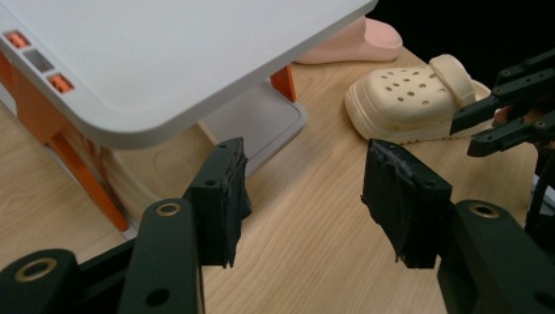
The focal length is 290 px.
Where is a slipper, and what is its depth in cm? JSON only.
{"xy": [403, 101], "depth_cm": 34.2}
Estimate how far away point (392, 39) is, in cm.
48.3
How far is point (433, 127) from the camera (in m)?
0.391
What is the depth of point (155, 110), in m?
0.109
